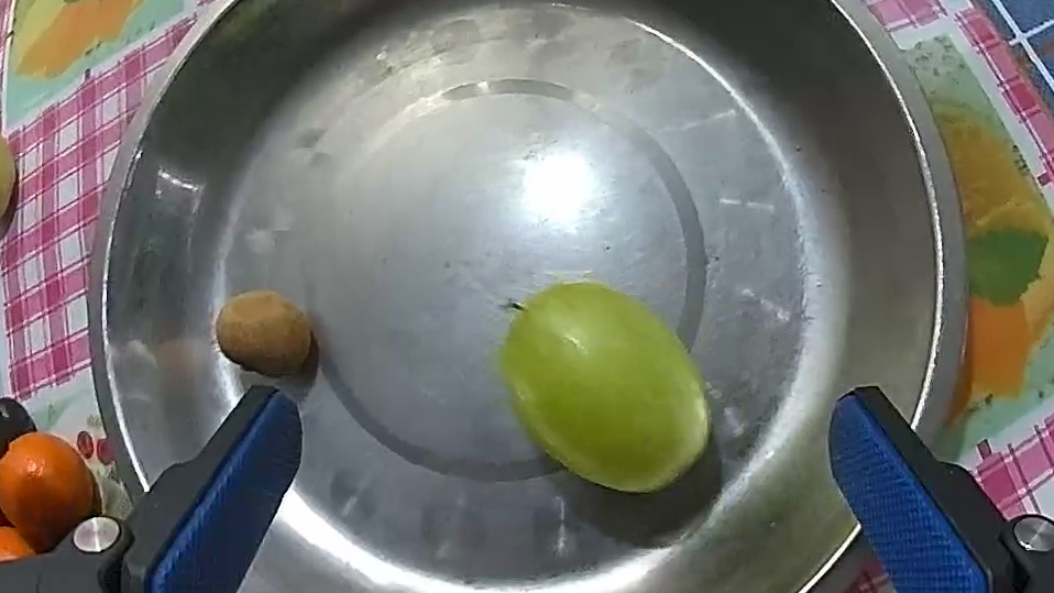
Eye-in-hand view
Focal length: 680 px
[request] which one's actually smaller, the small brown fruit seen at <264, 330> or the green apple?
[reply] The small brown fruit.
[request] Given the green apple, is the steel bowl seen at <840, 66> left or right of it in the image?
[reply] Right.
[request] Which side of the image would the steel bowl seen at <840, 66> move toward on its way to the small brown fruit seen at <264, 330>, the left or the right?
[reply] Left.
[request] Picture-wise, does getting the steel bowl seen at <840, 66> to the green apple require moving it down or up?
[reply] Down.
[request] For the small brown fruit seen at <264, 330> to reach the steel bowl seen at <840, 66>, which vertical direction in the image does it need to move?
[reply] Up.
